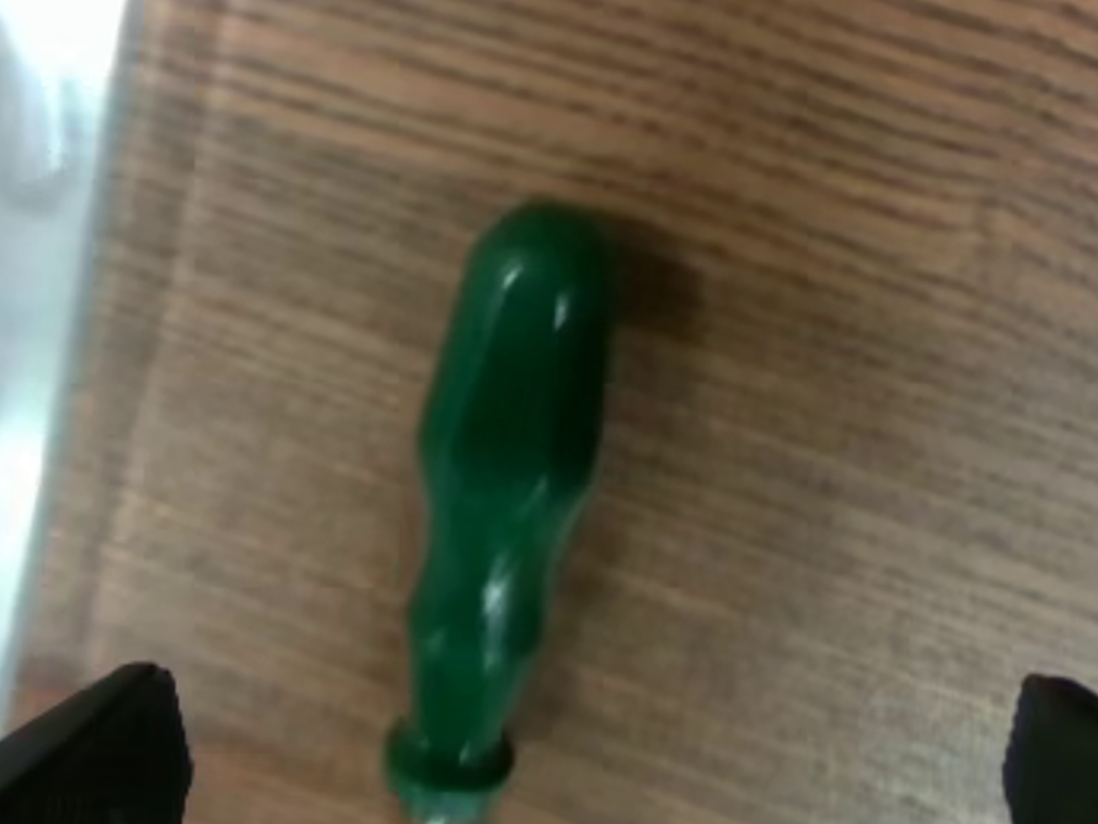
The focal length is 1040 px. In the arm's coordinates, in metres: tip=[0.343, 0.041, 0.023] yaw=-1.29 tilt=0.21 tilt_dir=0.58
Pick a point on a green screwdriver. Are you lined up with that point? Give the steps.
Green screwdriver: at (515, 397)
Spot straight below the gripper: (609, 570)
Offset right in the image ~ -0.009 m
Offset up in the image ~ 0.027 m
Image right, in the arm's axes = (cos(yaw), sin(yaw)) = (cos(-1.29), sin(-1.29)) = (0.277, -0.961)
Image up, in the arm's axes = (-sin(yaw), cos(yaw)) = (0.961, 0.277)
Move = offset right * image right + offset up * image up = -0.009 * (0.277, -0.961) + 0.027 * (0.961, 0.277) = (0.023, 0.016) m
Target = tip + move = (0.343, 0.041) + (0.023, 0.016) = (0.366, 0.057) m
Distance to move = sqrt(0.023**2 + 0.016**2) = 0.028 m
Lined up (within 0.02 m)? 0.028 >= 0.02, so no
